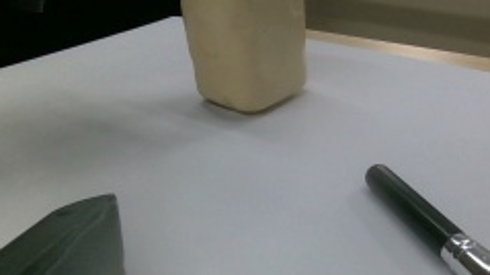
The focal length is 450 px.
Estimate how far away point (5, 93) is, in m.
0.458
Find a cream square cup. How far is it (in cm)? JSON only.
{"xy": [245, 15], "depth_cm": 32.6}
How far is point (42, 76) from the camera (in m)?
0.497
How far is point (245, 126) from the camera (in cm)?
36.1
